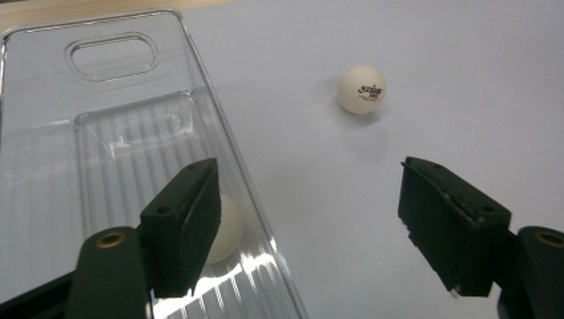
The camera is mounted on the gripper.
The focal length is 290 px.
Query: is the white ball located at (x=361, y=89) over 2 cm wide
Result: Yes.
Query: Checking: how far is the white ball located at (x=361, y=89) from my camera right now? Use a full sentence.
Result: Seen from the camera, the white ball located at (x=361, y=89) lies at a depth of 22.1 cm.
